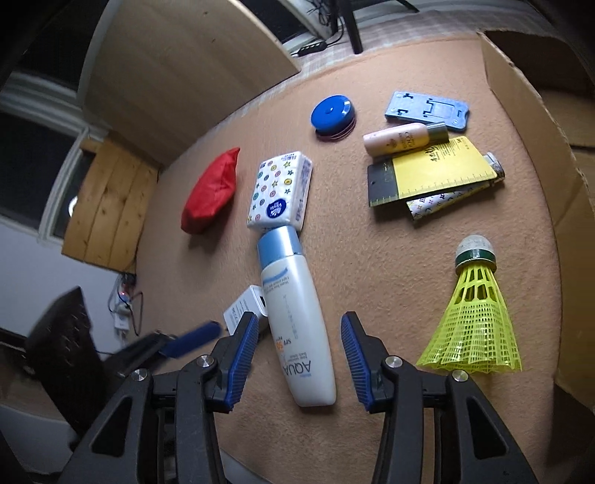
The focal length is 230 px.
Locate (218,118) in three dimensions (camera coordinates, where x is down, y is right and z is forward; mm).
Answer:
(-318, -183, 431)

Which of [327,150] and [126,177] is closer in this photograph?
[327,150]

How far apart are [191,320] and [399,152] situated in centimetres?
32.7

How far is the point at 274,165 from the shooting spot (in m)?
0.213

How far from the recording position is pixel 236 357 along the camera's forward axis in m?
0.082

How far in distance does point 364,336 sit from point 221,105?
1.671ft

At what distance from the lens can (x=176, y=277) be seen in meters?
0.359

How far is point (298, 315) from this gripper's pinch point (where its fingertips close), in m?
0.030

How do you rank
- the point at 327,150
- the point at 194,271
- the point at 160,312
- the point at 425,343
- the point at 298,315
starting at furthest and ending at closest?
the point at 160,312, the point at 194,271, the point at 327,150, the point at 298,315, the point at 425,343

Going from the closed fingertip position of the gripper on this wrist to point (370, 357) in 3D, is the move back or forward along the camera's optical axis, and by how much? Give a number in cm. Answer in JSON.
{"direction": "back", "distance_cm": 5.1}

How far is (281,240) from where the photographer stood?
0.610 feet

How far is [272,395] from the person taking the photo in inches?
7.27

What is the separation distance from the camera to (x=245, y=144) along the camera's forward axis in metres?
0.325

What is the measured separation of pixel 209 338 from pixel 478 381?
0.219 meters

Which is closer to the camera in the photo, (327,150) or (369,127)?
(369,127)

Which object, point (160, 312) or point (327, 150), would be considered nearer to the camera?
point (327, 150)

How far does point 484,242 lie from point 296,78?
375 millimetres

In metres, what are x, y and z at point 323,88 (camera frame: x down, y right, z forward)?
(-0.227, 0.033, 0.245)

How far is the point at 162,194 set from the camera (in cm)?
56.7

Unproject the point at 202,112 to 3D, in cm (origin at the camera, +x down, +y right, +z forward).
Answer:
(-33.4, -21.9, 41.4)

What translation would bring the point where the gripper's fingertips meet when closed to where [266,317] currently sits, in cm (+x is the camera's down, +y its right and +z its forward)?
(1.4, -2.8, 6.1)

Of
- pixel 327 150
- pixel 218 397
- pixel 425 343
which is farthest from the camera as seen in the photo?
pixel 327 150

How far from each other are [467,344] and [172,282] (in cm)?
41.8

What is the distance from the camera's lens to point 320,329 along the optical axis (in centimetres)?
15.5

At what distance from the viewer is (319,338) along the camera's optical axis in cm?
15.2

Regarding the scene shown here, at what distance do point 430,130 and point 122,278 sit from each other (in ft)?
2.637

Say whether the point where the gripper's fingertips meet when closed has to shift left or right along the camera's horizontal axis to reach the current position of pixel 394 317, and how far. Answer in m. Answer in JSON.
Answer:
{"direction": "right", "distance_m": 0.063}
